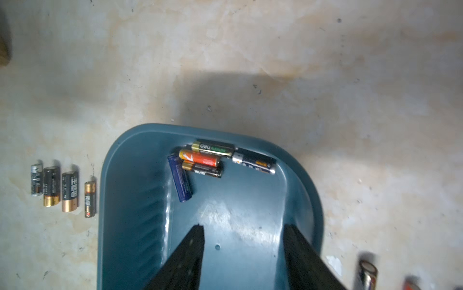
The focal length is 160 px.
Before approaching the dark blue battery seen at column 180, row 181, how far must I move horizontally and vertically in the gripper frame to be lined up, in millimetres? 63 millimetres to the left and 23 millimetres down.
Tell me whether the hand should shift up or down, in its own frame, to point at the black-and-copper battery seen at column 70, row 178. Down.
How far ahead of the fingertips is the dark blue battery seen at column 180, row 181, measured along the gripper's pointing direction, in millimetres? 73 millimetres.
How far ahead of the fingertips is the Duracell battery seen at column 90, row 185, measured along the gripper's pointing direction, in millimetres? 101 millimetres.
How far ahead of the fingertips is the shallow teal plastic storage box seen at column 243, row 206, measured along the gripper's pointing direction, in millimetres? 62 millimetres.
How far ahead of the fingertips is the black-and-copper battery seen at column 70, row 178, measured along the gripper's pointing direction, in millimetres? 108 millimetres.
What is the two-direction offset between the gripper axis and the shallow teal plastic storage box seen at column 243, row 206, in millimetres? 2 millimetres to the right and 42 millimetres down.
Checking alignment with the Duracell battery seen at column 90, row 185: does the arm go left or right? Left.
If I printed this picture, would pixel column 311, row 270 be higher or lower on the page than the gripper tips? Lower.
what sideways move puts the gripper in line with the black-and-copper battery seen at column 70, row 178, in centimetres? 22.6 centimetres to the left.
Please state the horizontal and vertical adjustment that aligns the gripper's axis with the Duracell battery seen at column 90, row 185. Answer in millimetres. 194 millimetres to the left and 53 millimetres down.
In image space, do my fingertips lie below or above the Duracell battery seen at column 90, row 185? Below.
